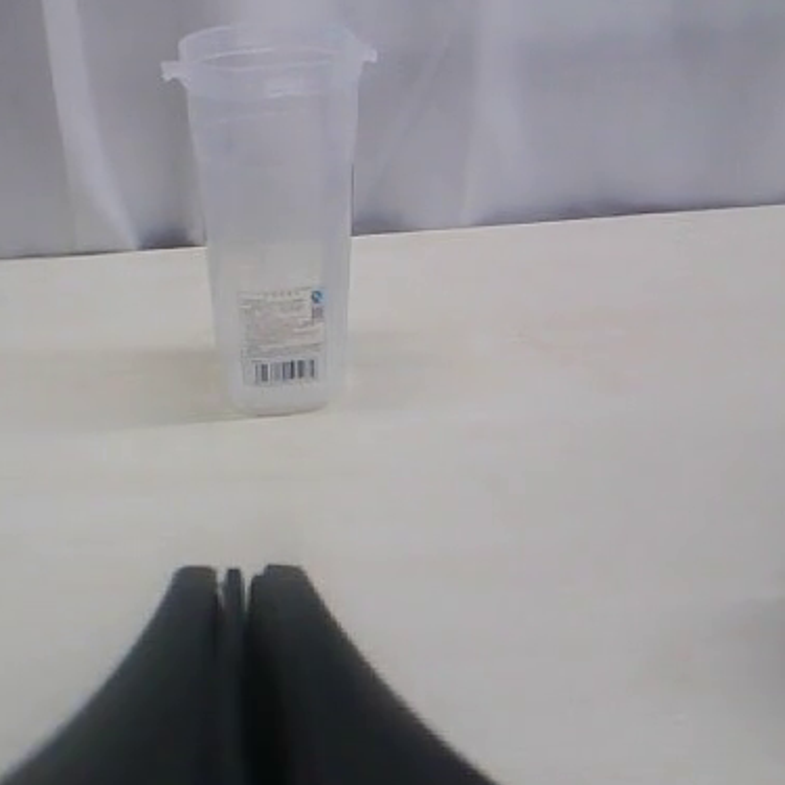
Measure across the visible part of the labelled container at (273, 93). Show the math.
Actual span ≈ 17.9 cm
Opposite edges: (270, 26), (270, 413)
Span in pixels = 413 - 26 = 387 px
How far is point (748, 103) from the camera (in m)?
0.661
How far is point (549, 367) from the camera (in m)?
0.527
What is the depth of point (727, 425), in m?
0.476
